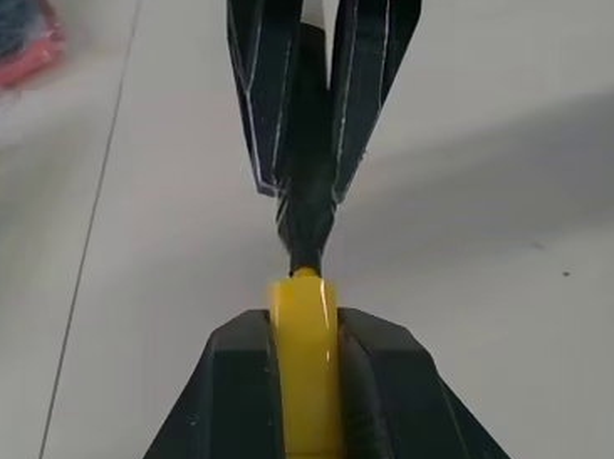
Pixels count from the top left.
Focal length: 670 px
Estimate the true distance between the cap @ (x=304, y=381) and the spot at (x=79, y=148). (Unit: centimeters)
34.7
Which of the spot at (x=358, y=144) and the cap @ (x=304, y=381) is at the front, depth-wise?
cap @ (x=304, y=381)
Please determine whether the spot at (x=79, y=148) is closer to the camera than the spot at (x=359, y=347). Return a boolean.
false
